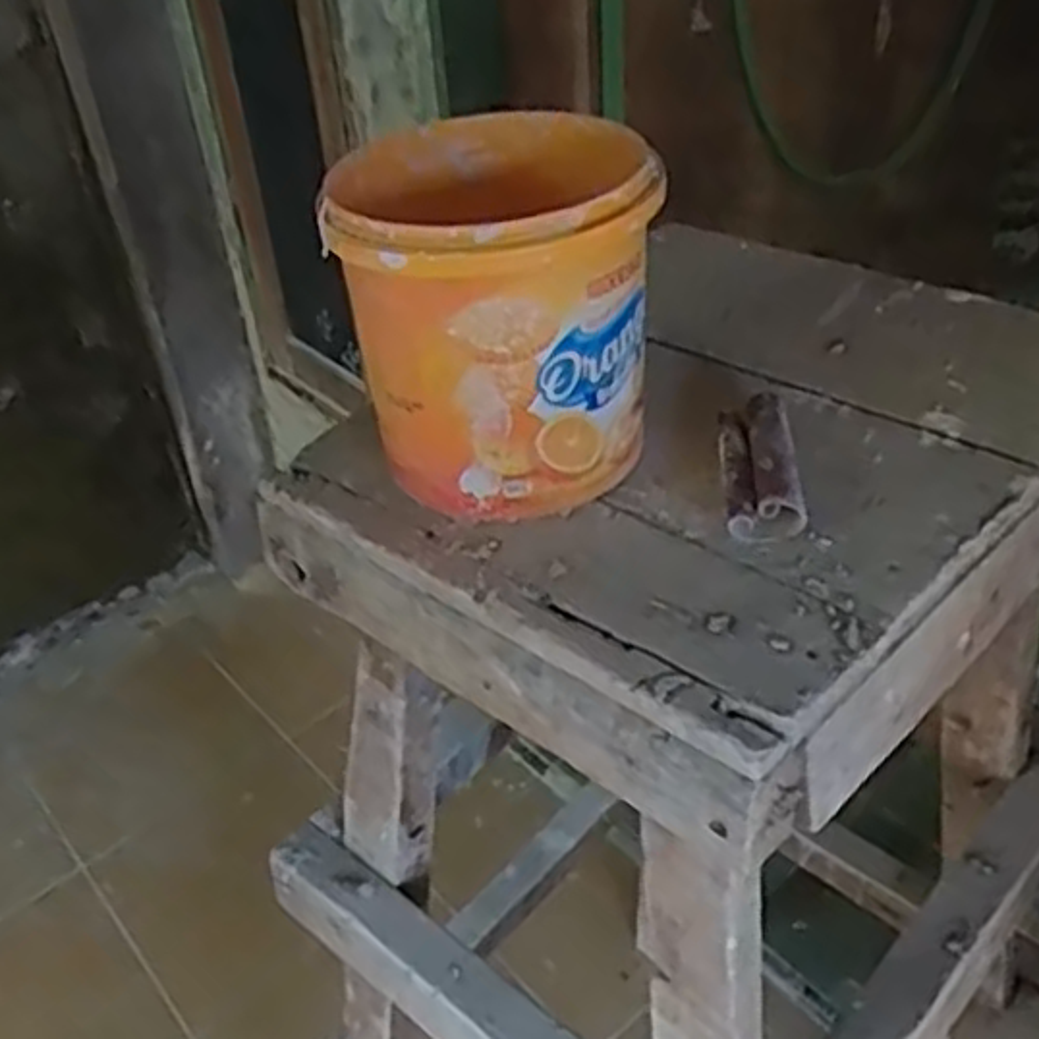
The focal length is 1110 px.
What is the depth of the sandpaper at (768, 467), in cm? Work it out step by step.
Edge pixels: (753, 394), (782, 539)
True span: about 7.6 cm
Apparent span = sqrt((782 - 753)^2 + (539 - 394)^2) = 148 px
Distance from the camera = focal length * true span / apparent span = 1110 * 7.6 / 148 = 57.0 cm
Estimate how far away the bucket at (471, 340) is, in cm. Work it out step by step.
Edge pixels: (492, 111), (489, 519)
True span: about 21.7 cm
Apparent span = sqrt((492 - 489)^2 + (519 - 111)^2) = 408 px
Distance from the camera = focal length * true span / apparent span = 1110 * 21.7 / 408 = 59.0 cm
